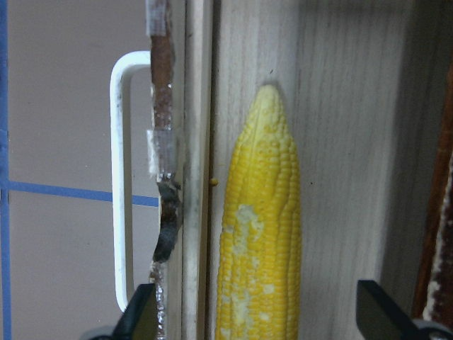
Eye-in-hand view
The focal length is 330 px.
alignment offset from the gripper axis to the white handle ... left 6 centimetres, up 12 centimetres
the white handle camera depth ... 18 centimetres
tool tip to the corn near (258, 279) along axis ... 2 centimetres
